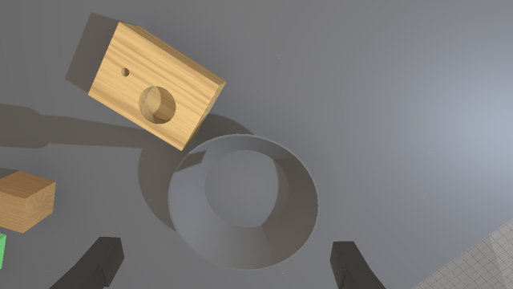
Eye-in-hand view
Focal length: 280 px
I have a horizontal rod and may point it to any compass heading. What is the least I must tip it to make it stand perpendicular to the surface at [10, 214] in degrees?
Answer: around 90 degrees
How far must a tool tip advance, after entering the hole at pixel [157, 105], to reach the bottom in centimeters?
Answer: around 1.4 centimeters
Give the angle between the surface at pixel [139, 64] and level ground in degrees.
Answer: around 0 degrees
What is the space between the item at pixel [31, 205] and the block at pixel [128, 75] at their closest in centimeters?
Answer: around 10.7 centimeters
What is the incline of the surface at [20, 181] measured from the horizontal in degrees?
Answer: around 90 degrees
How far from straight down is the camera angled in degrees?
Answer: around 17 degrees
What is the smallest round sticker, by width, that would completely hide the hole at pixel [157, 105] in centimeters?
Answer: around 2.7 centimeters
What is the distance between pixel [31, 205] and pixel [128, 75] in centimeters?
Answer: around 14.8 centimeters
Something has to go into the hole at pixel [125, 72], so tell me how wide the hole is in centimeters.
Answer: around 0.6 centimeters
